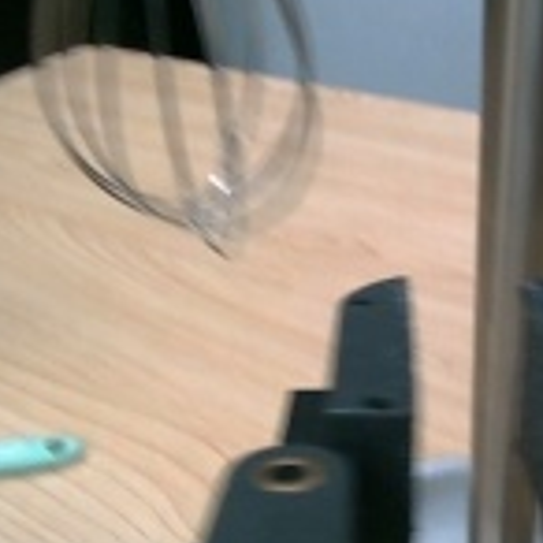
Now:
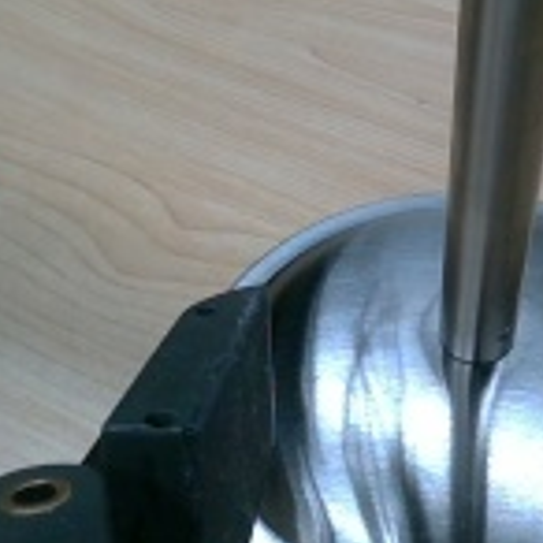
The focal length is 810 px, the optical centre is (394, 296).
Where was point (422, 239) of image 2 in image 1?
[450, 503]
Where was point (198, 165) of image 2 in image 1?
[259, 428]
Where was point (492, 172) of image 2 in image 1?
[502, 495]
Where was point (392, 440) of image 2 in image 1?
out of view
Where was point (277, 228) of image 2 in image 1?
hidden
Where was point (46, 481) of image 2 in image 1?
on the gripper
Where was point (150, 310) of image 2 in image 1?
out of view
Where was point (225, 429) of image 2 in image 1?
on the gripper
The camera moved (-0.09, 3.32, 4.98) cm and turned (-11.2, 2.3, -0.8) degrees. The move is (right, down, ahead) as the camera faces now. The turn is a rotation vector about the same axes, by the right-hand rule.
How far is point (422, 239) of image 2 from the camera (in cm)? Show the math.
In image 1: (450, 503)
Lens distortion: small
With the camera's turn undone = (450, 503) rotated by (11.2, -2.3, 0.8) degrees = (414, 341)
Shift in y = 341 - 239 = 102 px
Pixels from centre = 341 - 296 = 45 px
Depth = (focal length * move down - pixels from centre * move ahead) / shift = (810 * 3.32 - 45 * 4.98) / 102 = (2689.2 - 224.1) / 102 = 2465.1 / 102 = 24.2 cm
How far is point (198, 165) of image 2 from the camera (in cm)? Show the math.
In image 1: (259, 428)
Lens distortion: small
With the camera's turn undone = (259, 428) rotated by (11.2, -2.3, 0.8) degrees = (226, 267)
Shift in y = 267 - 165 = 102 px
Pixels from centre = 267 - 296 = -29 px
Depth = (focal length * move down - pixels from centre * move ahead) / shift = (810 * 3.32 - (-29) * 4.98) / 102 = (2689.2 - (-144.42)) / 102 = 2833.62 / 102 = 27.8 cm
